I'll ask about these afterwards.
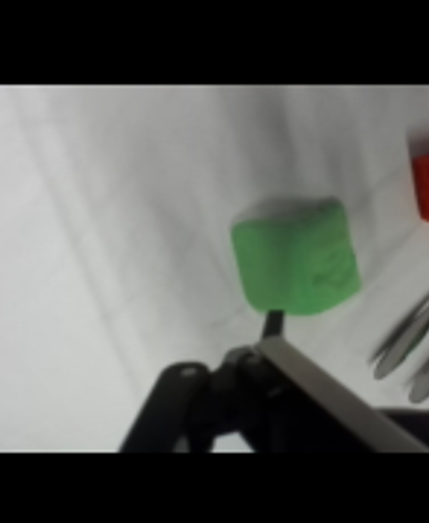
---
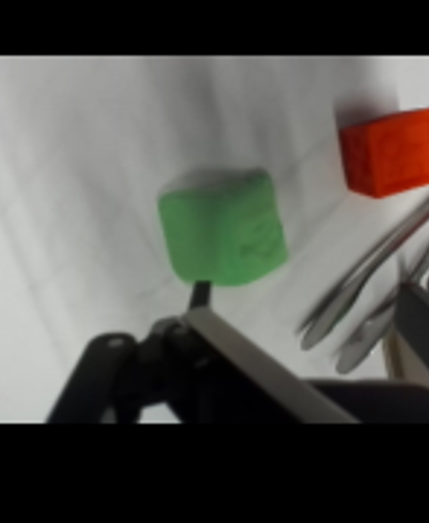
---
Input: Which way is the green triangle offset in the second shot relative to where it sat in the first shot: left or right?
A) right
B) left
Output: B) left
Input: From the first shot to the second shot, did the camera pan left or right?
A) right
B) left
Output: A) right
